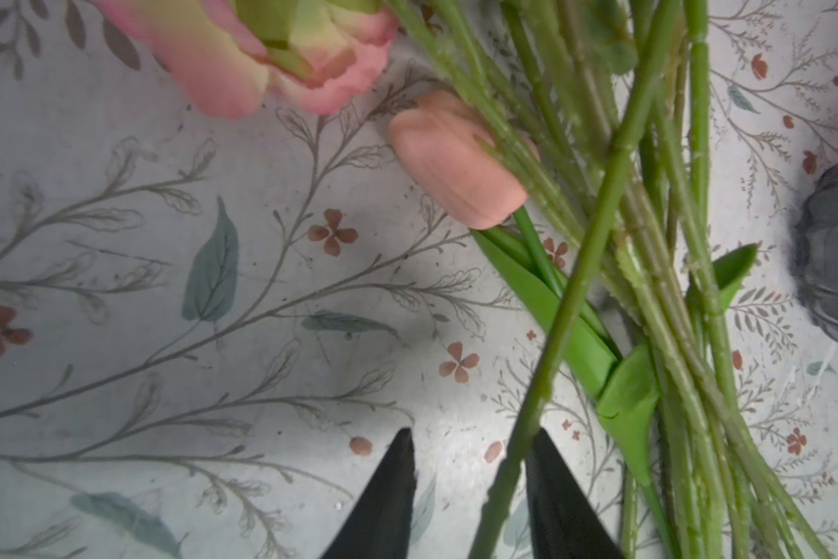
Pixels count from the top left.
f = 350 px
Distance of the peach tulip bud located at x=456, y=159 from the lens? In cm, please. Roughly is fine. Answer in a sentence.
As far as I can tell, the peach tulip bud located at x=456, y=159 is 10 centimetres from the camera.
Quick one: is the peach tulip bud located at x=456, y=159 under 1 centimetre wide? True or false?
False
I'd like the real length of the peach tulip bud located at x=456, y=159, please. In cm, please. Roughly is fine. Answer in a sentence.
End to end, the peach tulip bud located at x=456, y=159 spans about 4 centimetres.
